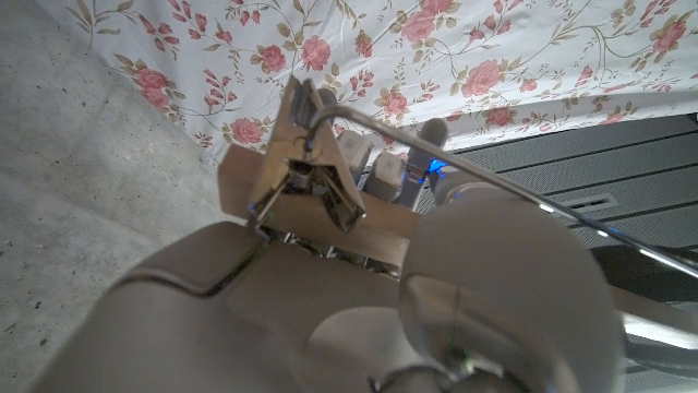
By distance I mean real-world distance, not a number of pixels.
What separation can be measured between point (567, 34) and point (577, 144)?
5.081ft

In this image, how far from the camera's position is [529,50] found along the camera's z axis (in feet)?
1.66

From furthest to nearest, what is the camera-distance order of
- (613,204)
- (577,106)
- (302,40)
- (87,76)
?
(613,204) > (577,106) > (87,76) > (302,40)

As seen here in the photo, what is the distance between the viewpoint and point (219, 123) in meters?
0.59

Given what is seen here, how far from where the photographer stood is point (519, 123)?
682 millimetres

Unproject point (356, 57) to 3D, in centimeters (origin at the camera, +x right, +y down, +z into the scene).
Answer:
(2.2, -27.2, 48.9)

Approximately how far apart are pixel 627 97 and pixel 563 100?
22.3 cm

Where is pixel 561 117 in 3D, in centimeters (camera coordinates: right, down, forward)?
(61.1, -22.4, 68.4)

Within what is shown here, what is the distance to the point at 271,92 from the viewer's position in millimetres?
532

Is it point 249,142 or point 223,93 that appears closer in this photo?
point 223,93

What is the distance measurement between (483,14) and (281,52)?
1.261 feet

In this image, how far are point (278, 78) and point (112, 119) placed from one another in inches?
15.82

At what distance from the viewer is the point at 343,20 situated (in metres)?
0.44

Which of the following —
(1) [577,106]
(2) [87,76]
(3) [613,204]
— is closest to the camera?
(2) [87,76]

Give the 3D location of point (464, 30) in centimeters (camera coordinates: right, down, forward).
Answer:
(22.8, -30.7, 46.5)

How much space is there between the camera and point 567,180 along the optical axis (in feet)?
4.95

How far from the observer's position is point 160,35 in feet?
1.41

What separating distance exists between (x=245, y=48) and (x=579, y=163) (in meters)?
2.01

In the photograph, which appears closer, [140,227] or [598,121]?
[140,227]

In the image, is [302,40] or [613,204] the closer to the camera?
[302,40]

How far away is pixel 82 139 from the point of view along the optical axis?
49.0cm

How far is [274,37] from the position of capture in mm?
448

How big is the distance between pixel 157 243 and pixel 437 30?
0.78 meters
